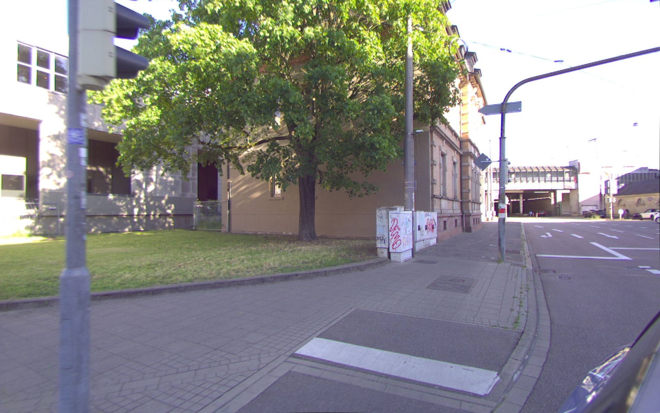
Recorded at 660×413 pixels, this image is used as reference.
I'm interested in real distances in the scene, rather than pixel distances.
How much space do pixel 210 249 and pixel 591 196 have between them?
8167 cm

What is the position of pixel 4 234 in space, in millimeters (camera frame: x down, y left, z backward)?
(1591, 16614, -17671)

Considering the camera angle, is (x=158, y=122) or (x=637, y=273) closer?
(x=637, y=273)

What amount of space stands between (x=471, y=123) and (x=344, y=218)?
12.2m

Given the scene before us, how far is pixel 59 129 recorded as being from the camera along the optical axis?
19912 millimetres

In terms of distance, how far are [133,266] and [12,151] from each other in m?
20.3

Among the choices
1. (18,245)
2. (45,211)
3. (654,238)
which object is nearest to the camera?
(18,245)

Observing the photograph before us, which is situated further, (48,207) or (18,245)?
(48,207)

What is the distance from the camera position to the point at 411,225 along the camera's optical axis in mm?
10406

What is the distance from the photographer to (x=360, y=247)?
38.2ft

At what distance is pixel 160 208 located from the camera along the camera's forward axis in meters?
25.3

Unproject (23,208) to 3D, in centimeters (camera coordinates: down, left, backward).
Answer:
(35, 1929, -2180)

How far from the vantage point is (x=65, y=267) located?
833cm

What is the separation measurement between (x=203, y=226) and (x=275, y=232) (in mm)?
6593

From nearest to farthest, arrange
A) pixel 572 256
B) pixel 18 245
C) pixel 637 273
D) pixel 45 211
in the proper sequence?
pixel 637 273 → pixel 572 256 → pixel 18 245 → pixel 45 211

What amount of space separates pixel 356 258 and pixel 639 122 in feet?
129

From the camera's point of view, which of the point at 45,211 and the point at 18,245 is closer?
the point at 18,245

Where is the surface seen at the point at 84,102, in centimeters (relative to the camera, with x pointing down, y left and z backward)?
(-63, 158, -224)

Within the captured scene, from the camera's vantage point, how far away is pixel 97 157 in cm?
2562

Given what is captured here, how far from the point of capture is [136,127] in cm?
1217

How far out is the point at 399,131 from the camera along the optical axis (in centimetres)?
1316

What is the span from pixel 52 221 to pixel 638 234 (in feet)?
110

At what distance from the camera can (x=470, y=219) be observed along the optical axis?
880 inches
